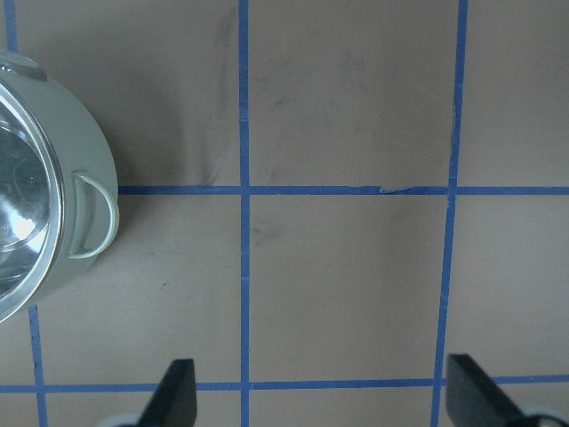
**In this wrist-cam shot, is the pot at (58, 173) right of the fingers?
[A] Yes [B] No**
[B]

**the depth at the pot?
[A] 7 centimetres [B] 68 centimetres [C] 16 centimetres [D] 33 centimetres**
[D]

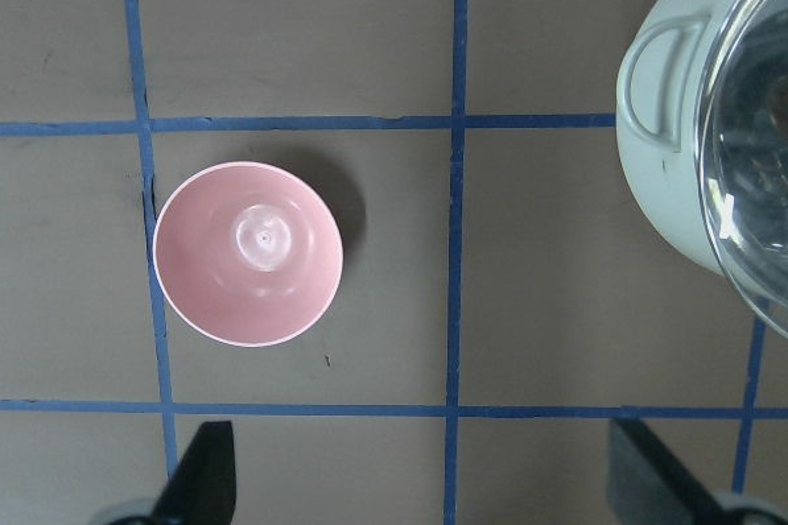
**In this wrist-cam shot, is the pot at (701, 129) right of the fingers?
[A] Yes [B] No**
[A]

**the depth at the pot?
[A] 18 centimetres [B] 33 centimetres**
[B]

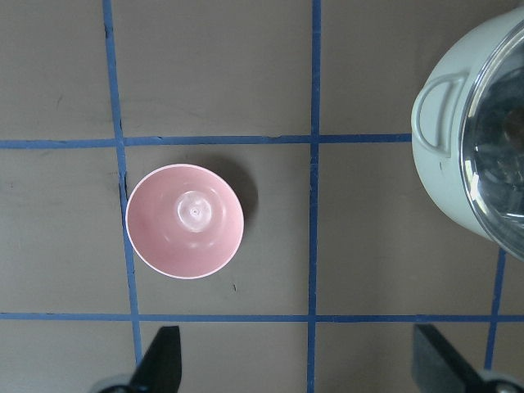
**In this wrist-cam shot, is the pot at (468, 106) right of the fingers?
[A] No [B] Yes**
[B]

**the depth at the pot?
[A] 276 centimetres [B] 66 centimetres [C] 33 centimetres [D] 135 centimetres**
[C]

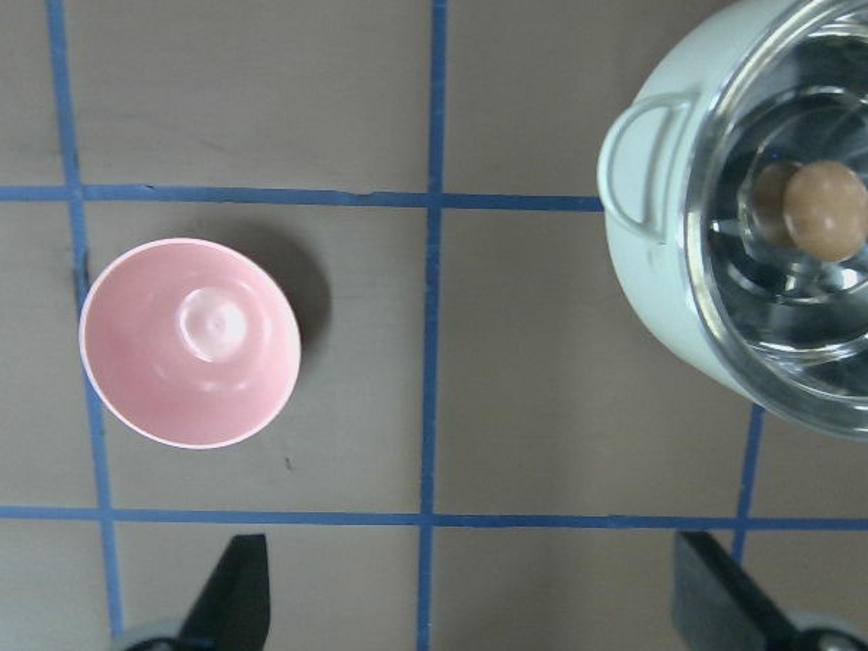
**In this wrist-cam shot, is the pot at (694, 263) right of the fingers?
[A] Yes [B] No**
[A]

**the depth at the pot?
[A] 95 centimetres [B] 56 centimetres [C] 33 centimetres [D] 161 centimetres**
[C]

